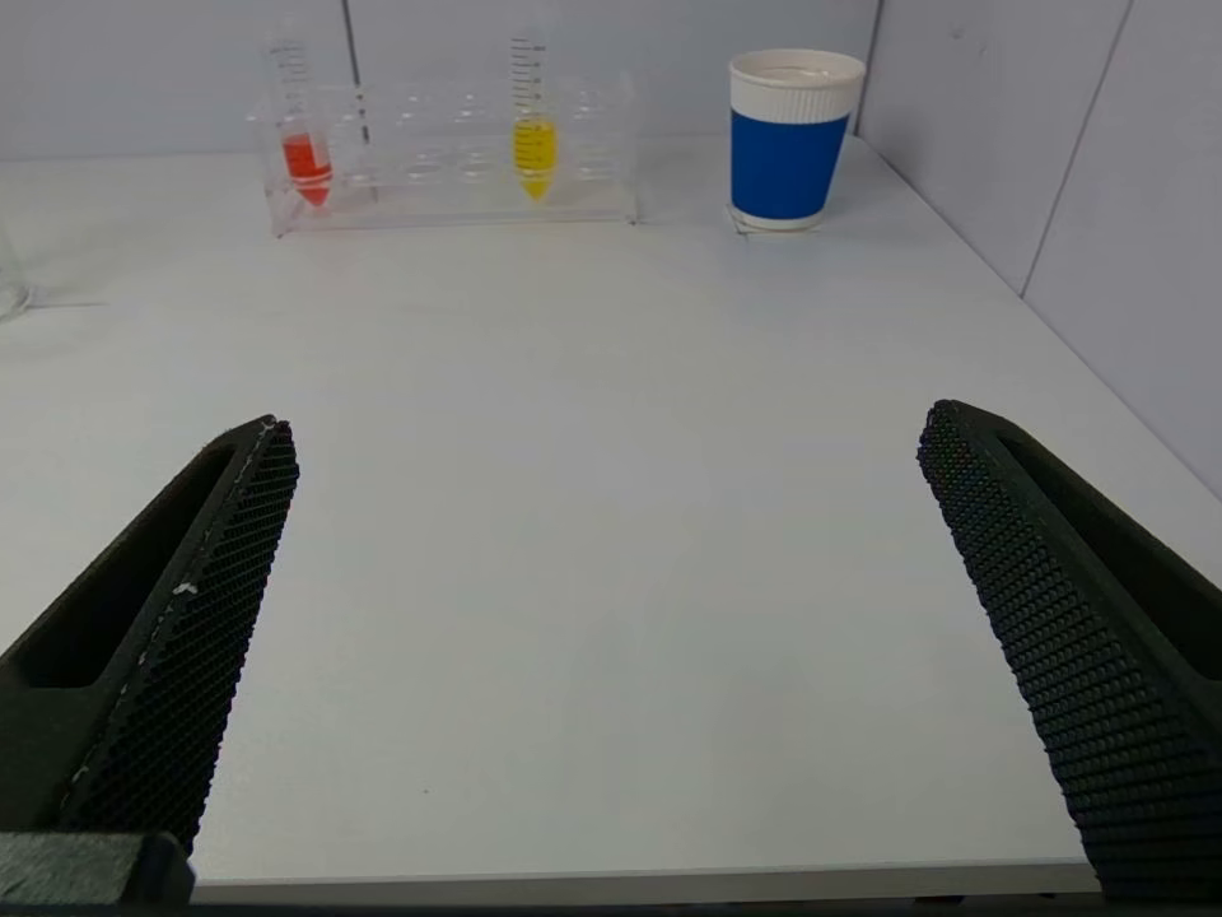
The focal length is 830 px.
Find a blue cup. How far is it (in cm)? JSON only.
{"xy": [796, 87], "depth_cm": 45.0}
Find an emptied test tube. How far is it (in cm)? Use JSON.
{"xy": [303, 142], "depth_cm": 51.8}
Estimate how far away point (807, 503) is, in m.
0.314
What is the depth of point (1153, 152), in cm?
34.1
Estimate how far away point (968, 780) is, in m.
0.222
